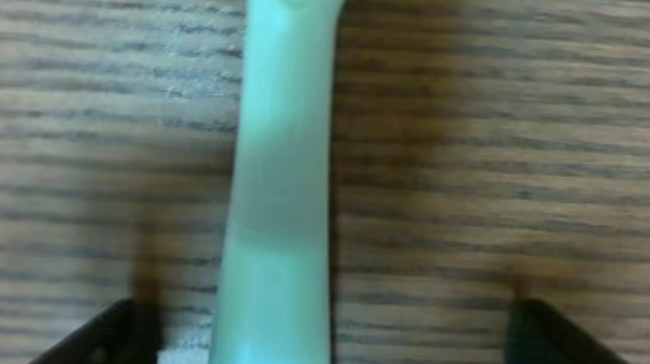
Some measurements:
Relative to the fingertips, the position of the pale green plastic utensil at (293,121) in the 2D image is higher.
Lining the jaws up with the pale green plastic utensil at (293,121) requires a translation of 0.4 cm to the left and 3.6 cm up.
